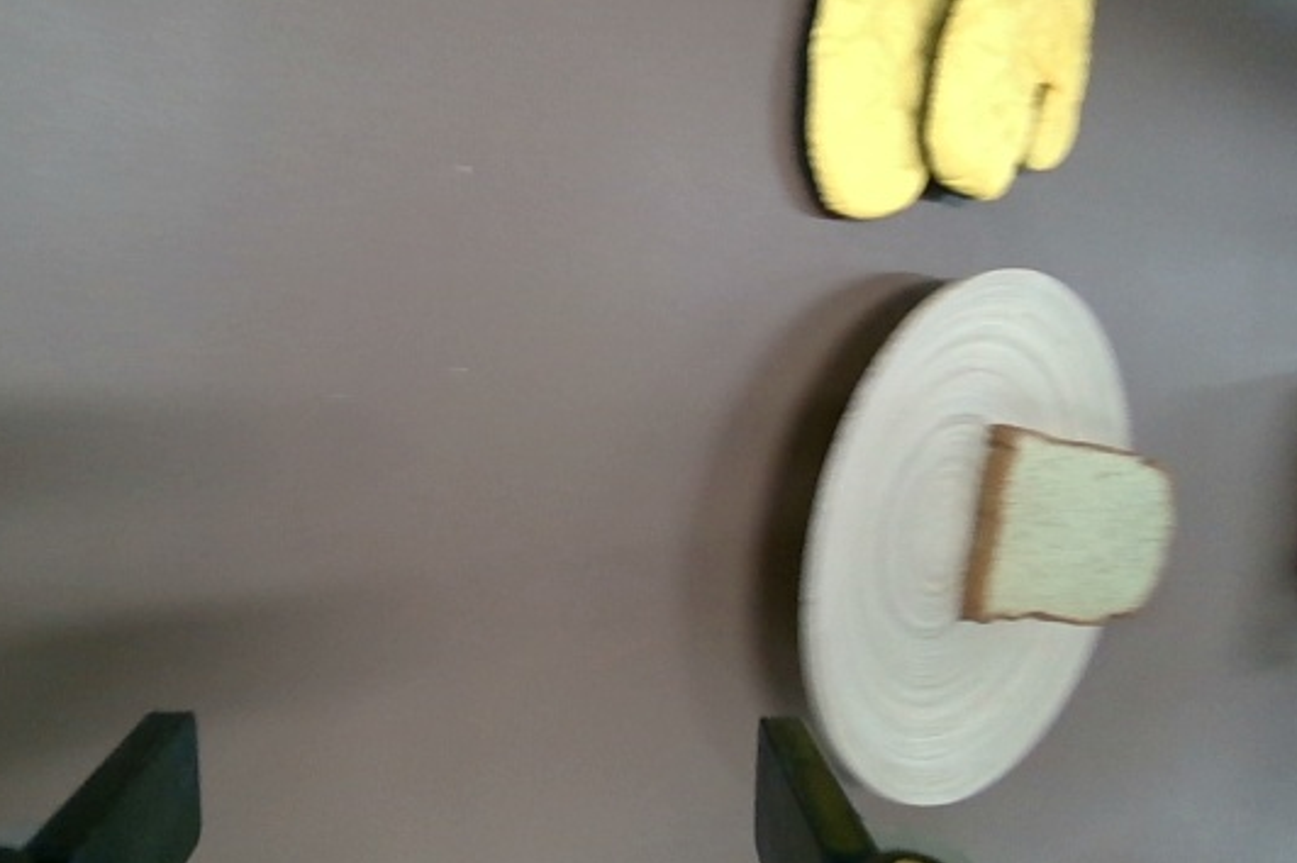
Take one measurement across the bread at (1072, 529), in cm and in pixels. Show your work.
Actual span ≈ 10.6 cm
Edge pixels: (1058, 619), (1087, 444)
Span in the image = √((1087 − 1058)² + (619 − 444)²) = 177 px
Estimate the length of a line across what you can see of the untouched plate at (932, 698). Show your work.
Actual span ≈ 29.7 cm
Edge pixels: (916, 804), (1005, 272)
Span in the image = √((1005 − 916)² + (804 − 272)²) = 539 px
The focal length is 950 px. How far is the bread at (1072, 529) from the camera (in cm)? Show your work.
Distance = focal length × actual span / span in the image = 950 × 10.6 / 177 = 56.9 cm
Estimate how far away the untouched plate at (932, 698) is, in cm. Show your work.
Distance = focal length × actual span / span in the image = 950 × 29.7 / 539 = 52.3 cm
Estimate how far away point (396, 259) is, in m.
0.343
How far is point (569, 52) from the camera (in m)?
0.372
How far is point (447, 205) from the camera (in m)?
0.352
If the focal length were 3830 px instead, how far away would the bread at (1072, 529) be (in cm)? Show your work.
Distance = focal length × actual span / span in the image = 3830 × 10.6 / 177 = 229.4 cm
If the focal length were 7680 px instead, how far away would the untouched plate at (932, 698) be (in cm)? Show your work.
Distance = focal length × actual span / span in the image = 7680 × 29.7 / 539 = 423.2 cm
